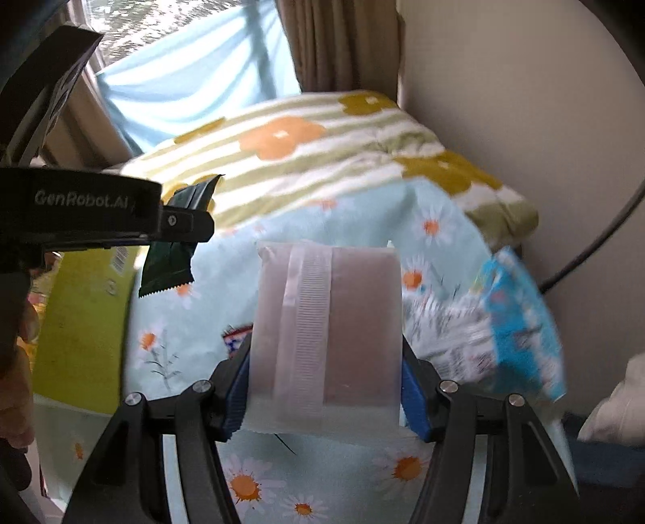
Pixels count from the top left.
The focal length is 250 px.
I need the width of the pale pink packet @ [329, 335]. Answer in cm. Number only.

6.5

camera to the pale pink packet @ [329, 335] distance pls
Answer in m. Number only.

0.101

